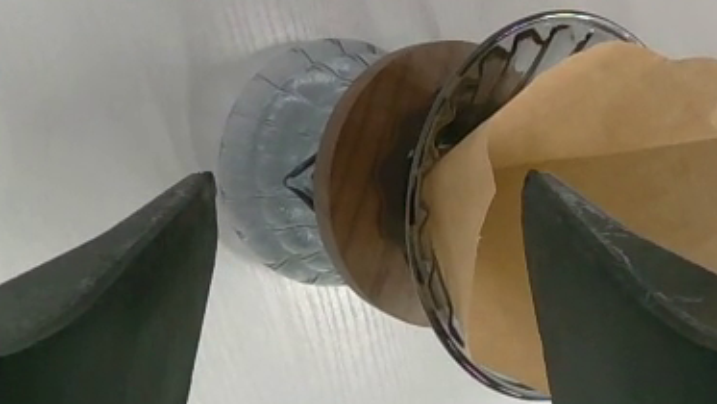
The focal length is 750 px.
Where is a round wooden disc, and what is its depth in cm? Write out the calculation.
Position in the image: (368, 141)
Edges: (362, 297), (404, 49)
Size in the image = sqrt((404 - 362)**2 + (297 - 49)**2) = 252 px
True size ~ 8.0 cm
Depth = focal length * true size / size in the image = 750 * 8.0 / 252 = 23.8 cm
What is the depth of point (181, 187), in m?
0.137
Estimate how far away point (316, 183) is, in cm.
23.9
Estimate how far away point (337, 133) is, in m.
0.233
